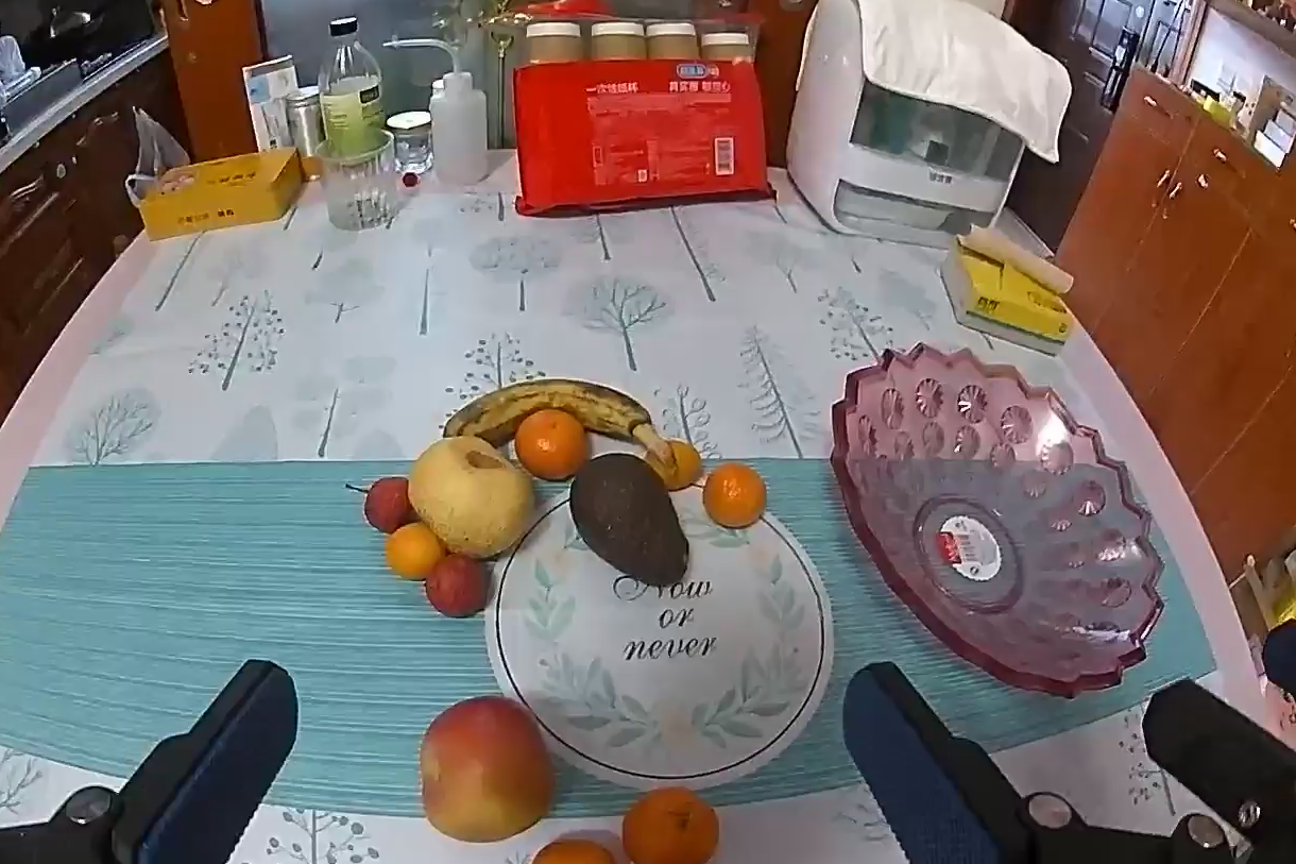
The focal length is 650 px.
If a point cloud filter discards everything beyond a cutoff distance, which of the apple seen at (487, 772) or the banana could survive while the other is cut?
The apple.

If someone viewed this photo upside down, would the dark avocado look lower than the apple to them?
Yes.

Which of the banana or the apple could a straight wire from the camera reach using the shorter length?
The apple.

